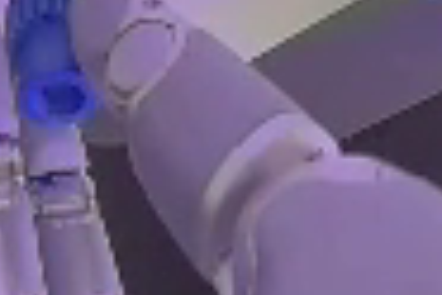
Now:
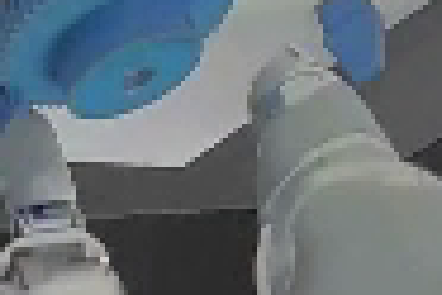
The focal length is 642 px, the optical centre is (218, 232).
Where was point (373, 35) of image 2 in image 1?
out of view
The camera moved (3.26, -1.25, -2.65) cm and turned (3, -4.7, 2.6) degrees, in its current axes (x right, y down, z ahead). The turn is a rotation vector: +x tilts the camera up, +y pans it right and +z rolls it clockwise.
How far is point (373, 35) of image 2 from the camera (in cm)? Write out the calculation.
In image 1: out of view, so can't triangulate
Estimated depth ≈ 21.5 cm
